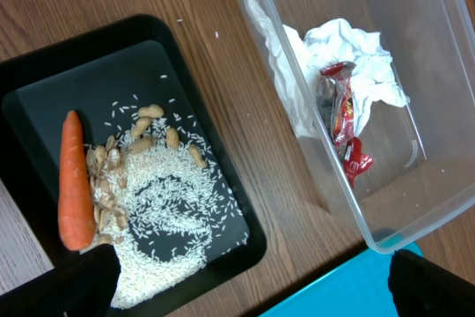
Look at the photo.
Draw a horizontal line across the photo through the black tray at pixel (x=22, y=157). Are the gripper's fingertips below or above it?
below
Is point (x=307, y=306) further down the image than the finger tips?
yes
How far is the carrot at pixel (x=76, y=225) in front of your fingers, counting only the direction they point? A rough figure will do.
about 0.14m
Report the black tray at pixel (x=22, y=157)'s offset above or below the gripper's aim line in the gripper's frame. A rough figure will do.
0.05m down
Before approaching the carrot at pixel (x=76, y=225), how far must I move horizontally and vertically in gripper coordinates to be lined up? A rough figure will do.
0.17m left, then 0.10m down
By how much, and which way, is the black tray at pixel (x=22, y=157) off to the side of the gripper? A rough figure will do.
0.23m left
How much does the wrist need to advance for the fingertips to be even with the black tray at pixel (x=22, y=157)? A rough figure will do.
about 0.18m
